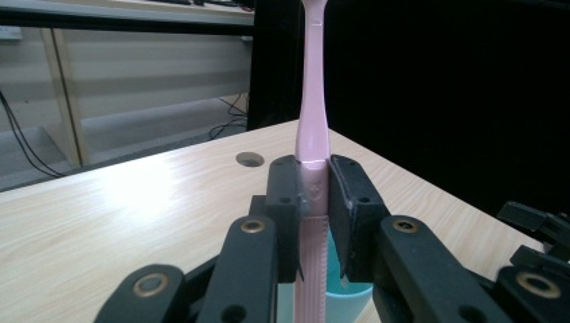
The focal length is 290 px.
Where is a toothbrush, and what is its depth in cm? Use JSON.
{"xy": [311, 144], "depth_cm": 10.2}
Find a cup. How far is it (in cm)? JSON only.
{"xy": [339, 304], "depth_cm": 19.7}
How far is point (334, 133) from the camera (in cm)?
66.1
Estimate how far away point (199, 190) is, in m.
0.41
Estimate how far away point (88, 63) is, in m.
1.18
